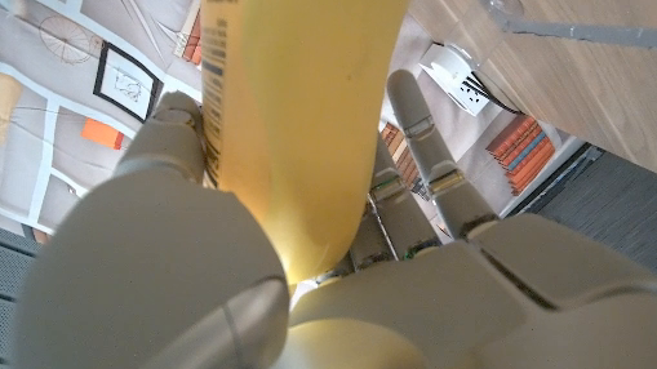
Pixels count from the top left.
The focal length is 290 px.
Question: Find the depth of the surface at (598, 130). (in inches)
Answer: Its depth is about 13.4 in.

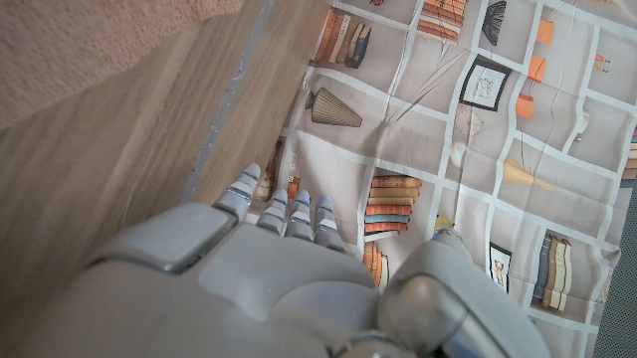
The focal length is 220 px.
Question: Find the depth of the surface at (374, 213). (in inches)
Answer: Its depth is about 20.0 in.

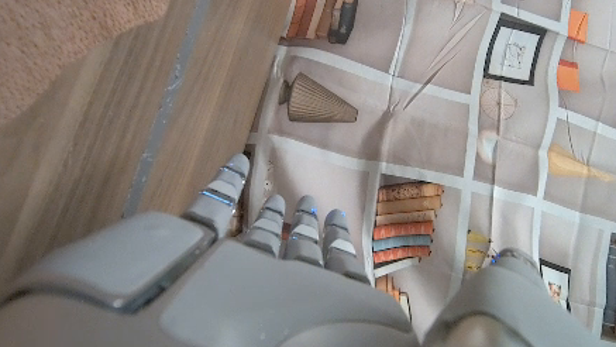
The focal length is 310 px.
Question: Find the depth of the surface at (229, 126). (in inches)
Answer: Its depth is about 16.2 in.

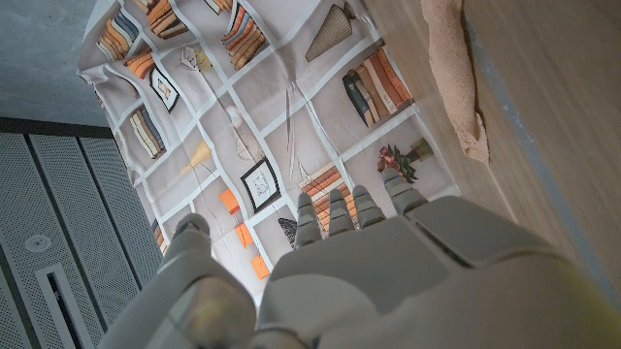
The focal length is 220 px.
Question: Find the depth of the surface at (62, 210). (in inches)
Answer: Its depth is about 42.0 in.

